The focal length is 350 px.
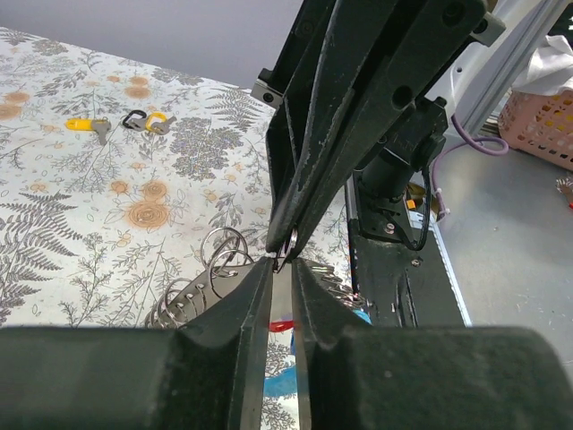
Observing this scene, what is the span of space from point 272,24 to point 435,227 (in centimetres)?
45.7

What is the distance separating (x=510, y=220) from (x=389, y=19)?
0.523m

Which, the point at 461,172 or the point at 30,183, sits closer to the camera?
the point at 30,183

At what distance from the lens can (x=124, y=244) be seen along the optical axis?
0.348m

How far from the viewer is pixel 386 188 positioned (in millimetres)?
469

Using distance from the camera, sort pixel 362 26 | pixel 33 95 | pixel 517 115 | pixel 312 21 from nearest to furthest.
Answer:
pixel 362 26 < pixel 312 21 < pixel 33 95 < pixel 517 115

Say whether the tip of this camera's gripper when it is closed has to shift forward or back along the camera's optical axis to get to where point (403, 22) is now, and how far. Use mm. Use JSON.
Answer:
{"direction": "back", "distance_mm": 23}

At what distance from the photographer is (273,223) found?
0.484 ft

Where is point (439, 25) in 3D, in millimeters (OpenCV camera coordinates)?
(54, -69, 123)

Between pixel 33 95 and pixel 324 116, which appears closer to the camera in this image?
pixel 324 116

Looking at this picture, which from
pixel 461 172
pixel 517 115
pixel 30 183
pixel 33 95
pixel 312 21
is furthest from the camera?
pixel 517 115

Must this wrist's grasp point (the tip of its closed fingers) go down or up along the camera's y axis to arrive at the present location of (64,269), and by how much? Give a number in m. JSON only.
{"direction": "down", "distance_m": 0.027}

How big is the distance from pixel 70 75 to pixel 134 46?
0.167 metres

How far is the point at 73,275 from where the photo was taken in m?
0.312

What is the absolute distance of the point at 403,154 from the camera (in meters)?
0.416

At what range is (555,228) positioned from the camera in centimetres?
55.3

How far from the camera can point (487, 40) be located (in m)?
0.147

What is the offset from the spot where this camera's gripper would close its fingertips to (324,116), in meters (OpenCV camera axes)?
(0.018, -0.059, -0.013)

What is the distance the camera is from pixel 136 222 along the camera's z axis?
0.371 metres

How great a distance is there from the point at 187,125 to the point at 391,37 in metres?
0.443

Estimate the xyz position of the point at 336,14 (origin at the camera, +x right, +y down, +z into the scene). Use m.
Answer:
(0.017, -0.073, 0.123)

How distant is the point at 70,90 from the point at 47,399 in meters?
0.612

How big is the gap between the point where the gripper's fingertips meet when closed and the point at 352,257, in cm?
27.5

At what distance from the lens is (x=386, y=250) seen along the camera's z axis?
426mm

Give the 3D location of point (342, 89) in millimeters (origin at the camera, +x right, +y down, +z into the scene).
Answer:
(21, -50, 133)

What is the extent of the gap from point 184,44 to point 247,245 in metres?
0.480

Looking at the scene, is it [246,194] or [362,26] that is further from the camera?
[246,194]
